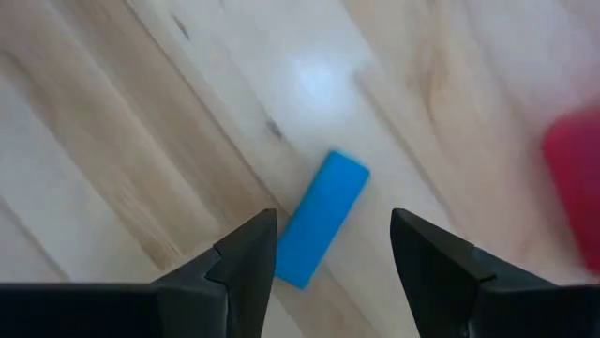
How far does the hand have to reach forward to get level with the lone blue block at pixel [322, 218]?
Roughly 5.1 cm
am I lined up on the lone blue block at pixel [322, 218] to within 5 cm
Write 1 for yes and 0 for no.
1
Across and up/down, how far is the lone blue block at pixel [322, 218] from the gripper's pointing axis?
0.3 cm left; 2.7 cm down
